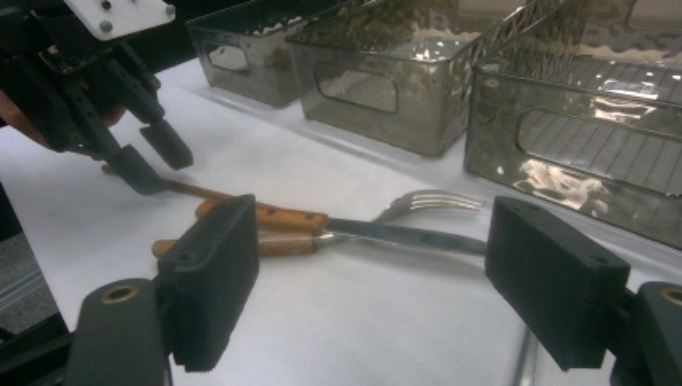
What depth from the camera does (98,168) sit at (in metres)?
0.324

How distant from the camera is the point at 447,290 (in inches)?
7.23

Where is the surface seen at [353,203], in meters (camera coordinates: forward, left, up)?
(0.245, -0.009, -0.007)

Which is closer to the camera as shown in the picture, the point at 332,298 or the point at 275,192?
the point at 332,298

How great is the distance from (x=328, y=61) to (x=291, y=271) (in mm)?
169

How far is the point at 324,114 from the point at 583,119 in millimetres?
205

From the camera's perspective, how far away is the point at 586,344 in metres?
0.071

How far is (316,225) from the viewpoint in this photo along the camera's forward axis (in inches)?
8.23

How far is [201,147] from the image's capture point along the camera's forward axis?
33.3 cm

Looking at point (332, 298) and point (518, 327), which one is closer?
point (518, 327)

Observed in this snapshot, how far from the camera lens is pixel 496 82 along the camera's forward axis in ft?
0.661

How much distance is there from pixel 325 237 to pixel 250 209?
12.2cm

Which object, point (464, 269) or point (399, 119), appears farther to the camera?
point (399, 119)

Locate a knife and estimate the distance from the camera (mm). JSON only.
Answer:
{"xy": [402, 237], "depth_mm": 195}

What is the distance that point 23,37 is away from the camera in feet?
0.629

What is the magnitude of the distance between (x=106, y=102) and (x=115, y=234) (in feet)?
0.319

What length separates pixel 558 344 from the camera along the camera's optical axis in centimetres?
7.5

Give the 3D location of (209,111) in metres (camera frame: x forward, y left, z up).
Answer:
(0.392, 0.147, 0.091)

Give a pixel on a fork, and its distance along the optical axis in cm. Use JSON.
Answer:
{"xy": [427, 200], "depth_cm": 22.5}
